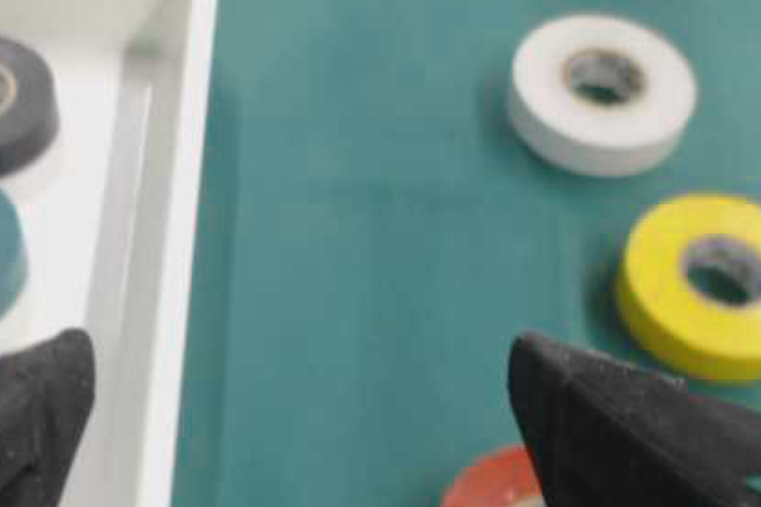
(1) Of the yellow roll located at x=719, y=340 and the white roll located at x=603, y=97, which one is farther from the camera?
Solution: Probably the white roll.
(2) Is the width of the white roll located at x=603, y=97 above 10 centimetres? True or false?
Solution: False
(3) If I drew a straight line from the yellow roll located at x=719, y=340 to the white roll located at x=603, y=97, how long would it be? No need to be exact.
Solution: approx 14 centimetres
